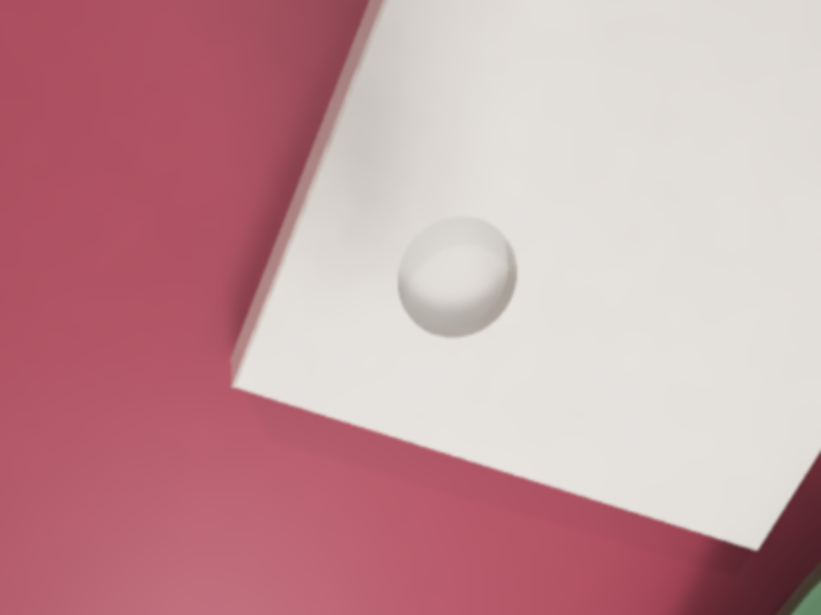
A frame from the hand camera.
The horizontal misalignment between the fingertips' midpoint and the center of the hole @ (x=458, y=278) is 1.6 inches.
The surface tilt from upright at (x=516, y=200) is 90 deg.
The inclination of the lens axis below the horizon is 69 deg.
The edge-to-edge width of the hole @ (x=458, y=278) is 0.8 inches.
